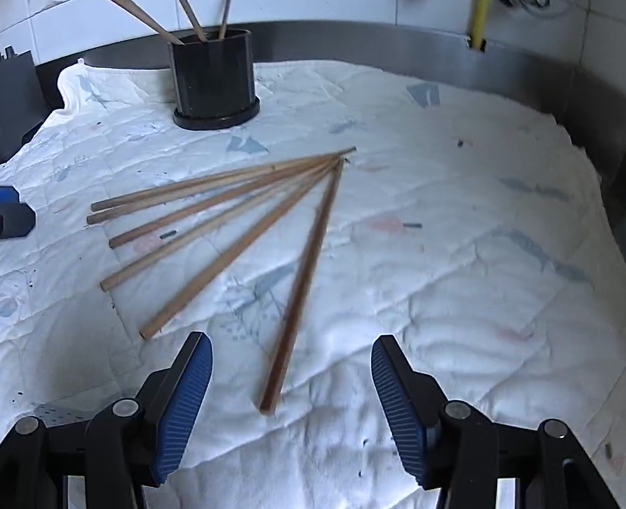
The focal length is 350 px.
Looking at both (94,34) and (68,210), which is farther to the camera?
(94,34)

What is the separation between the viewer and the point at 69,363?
0.524 ft

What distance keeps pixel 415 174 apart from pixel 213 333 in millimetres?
226

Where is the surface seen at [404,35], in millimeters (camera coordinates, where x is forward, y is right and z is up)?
(405, 130, 299)

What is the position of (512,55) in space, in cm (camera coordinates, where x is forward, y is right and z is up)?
(39.5, 30.0, 28.6)

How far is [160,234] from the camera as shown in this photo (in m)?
0.245

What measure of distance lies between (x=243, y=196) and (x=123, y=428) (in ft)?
0.760

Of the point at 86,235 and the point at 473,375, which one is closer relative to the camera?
the point at 473,375

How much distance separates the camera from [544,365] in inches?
6.43

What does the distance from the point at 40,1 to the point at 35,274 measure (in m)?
0.577

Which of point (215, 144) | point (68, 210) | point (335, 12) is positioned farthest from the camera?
point (335, 12)

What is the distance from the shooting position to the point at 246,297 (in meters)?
0.203

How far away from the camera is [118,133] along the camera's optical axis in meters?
0.394

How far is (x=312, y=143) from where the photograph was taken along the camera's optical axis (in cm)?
35.3

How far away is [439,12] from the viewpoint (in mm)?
394

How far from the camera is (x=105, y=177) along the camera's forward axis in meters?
0.310

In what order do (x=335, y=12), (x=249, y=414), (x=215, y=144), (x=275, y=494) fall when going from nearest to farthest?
(x=275, y=494) → (x=249, y=414) → (x=215, y=144) → (x=335, y=12)

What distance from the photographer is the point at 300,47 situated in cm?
43.2

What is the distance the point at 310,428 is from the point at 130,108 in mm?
527

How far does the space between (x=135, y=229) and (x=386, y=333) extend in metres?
0.197

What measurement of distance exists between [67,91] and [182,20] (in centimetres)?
22.8

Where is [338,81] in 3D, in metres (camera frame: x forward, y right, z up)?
(0.441, 0.038, 0.236)

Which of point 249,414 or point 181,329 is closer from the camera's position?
point 249,414
